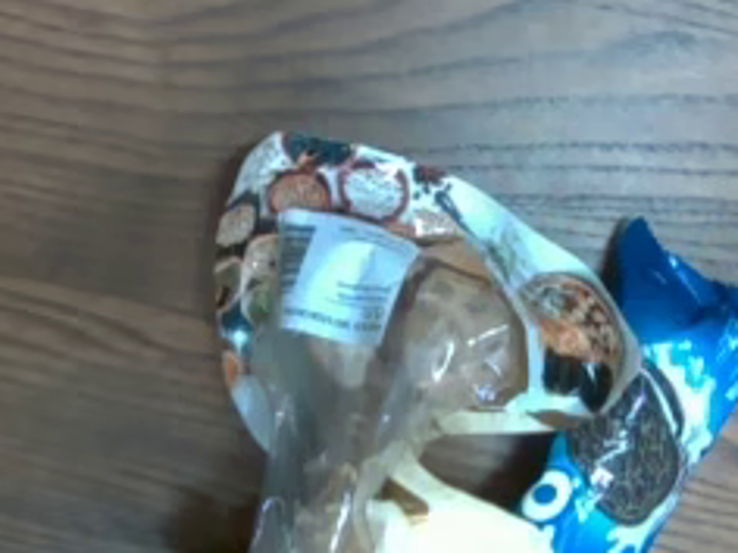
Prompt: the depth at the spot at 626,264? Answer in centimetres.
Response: 31.8

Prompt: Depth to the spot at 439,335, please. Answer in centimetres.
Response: 28.3

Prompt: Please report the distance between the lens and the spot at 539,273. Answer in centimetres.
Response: 29.3

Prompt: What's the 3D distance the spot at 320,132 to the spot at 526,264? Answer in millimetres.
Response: 80

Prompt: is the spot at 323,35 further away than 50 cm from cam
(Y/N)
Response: N

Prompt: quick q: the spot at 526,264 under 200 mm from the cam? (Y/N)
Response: N

